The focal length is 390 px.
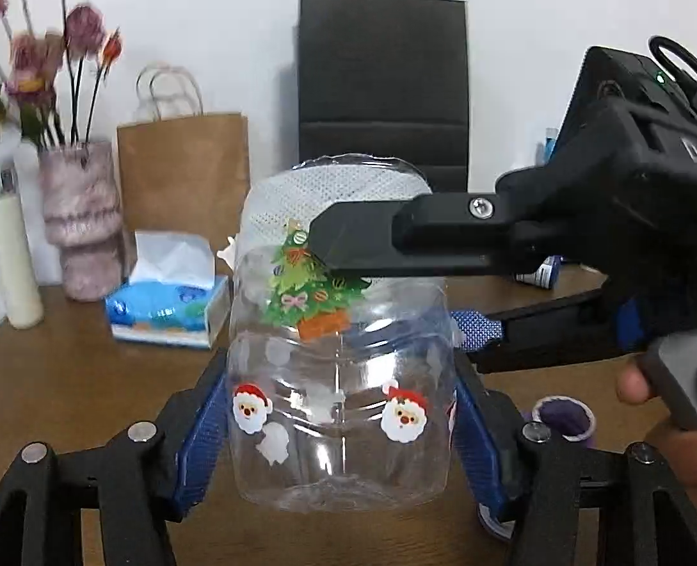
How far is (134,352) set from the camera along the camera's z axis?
0.42 metres

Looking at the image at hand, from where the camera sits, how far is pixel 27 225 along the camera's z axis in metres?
0.53

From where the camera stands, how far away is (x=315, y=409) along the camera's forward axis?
91 millimetres

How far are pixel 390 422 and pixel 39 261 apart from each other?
2.422 feet

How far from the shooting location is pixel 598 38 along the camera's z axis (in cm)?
66.8

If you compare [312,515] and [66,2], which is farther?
[66,2]

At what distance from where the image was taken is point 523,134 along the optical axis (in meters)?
0.72

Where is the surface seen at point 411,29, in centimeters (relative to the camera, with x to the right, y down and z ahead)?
(9.2, -35.8, 47.2)

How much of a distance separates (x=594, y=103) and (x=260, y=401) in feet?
0.56

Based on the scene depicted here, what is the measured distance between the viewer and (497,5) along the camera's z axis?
59.9 centimetres

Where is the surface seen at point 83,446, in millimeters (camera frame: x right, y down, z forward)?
(-230, 150, 268)

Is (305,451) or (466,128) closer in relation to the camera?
(305,451)

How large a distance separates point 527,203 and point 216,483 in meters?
0.29

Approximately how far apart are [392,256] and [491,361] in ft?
0.31

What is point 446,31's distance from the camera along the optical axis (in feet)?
1.57

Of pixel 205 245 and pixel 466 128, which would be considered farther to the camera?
pixel 466 128

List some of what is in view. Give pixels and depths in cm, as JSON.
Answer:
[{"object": "wooden table", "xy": [40, 395], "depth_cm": 31.4}]

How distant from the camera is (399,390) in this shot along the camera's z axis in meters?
0.09
